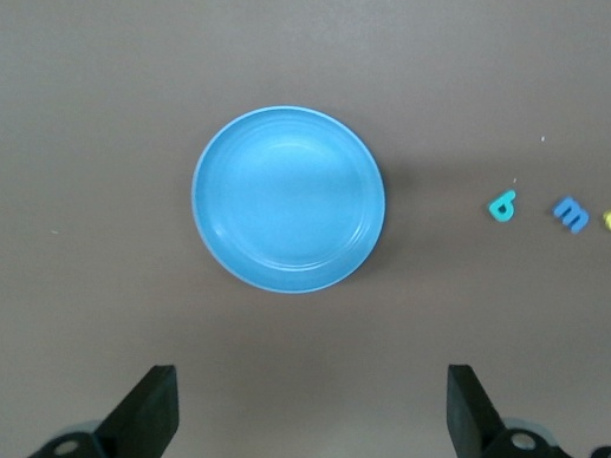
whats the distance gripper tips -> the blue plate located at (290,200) Distance is 13.1 inches.
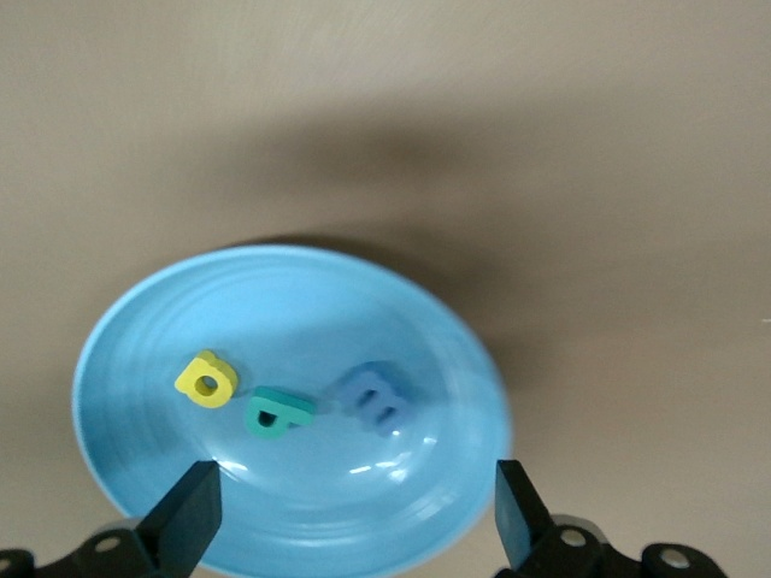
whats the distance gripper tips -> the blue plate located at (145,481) Distance is 5.5 inches.
